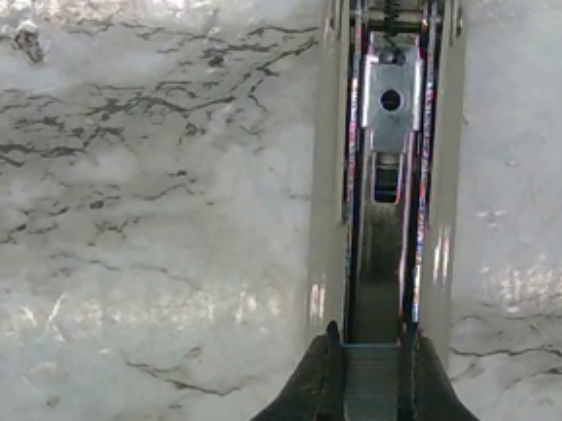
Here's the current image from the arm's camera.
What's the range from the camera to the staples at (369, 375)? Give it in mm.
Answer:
I'd say 150 mm.
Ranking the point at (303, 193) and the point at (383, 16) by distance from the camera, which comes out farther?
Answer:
The more distant is the point at (303, 193).
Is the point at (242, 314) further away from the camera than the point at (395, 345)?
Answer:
yes
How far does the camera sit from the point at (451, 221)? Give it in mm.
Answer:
Around 179 mm.
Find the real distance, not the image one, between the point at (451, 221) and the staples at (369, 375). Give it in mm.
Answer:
Just about 48 mm.
